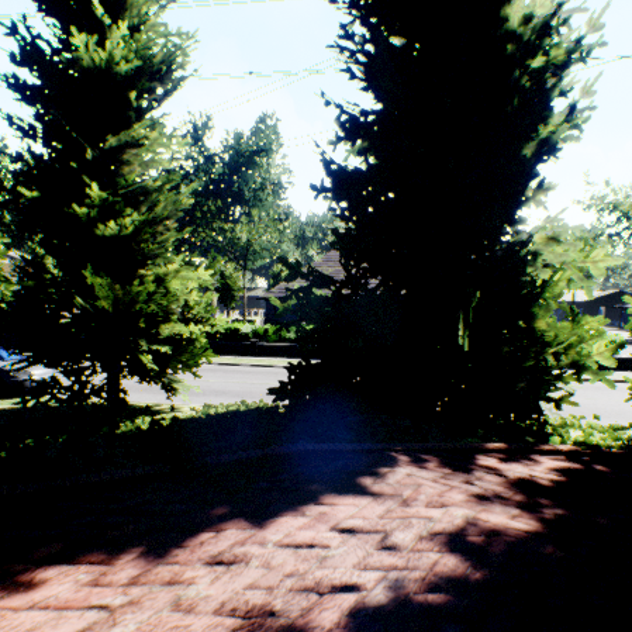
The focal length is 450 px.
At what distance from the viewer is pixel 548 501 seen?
3.58 m

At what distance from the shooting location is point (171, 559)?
243 centimetres

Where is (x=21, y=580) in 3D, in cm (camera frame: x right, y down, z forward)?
(-153, 138, 220)

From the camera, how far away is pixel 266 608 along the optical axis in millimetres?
2038

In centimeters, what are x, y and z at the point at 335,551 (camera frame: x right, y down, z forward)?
(12, 141, 257)

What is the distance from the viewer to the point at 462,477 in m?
3.93

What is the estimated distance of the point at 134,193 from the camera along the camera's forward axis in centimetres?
788

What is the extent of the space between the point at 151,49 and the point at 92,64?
4.93 ft

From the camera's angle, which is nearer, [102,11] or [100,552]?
[100,552]

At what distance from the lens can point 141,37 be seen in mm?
7168

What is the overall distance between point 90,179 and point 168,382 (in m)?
3.53

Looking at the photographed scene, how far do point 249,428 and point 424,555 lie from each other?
3.01 metres

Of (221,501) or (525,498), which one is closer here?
(221,501)

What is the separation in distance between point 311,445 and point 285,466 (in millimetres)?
517

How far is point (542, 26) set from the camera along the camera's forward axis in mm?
5978

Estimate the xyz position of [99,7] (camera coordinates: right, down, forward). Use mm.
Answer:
(-3164, -4438, 7005)

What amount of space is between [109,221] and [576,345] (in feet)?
23.4

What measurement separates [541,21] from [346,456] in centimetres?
583

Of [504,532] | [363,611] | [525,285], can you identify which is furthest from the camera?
[525,285]

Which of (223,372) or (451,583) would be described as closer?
(451,583)

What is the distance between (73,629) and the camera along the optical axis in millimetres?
1860

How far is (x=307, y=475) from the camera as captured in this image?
375cm

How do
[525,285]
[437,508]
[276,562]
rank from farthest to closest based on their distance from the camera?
[525,285] → [437,508] → [276,562]
